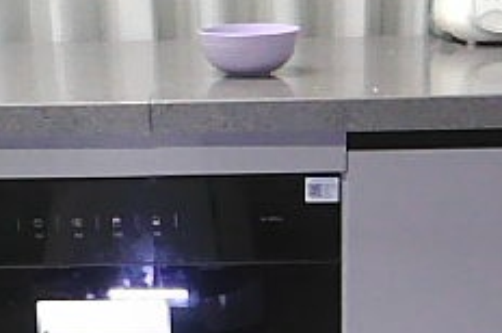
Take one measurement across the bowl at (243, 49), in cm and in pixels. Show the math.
Actual size: about 11.1 cm
Edges: (204, 49), (293, 49)
Size in pixels = 293 - 204 = 89 px
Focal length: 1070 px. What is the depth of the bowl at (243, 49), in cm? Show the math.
Distance from the camera = focal length * actual size / size in pixels = 1070 * 11.1 / 89 = 133.4 cm
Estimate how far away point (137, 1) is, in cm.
179.1
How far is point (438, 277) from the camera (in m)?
1.28
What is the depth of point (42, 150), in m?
1.24
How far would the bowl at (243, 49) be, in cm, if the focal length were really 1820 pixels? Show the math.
Distance from the camera = focal length * actual size / size in pixels = 1820 * 11.1 / 89 = 227.0 cm
